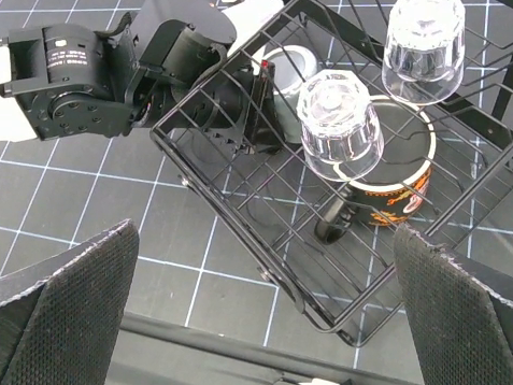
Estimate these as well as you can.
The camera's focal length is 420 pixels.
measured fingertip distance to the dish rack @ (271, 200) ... 40.5 cm
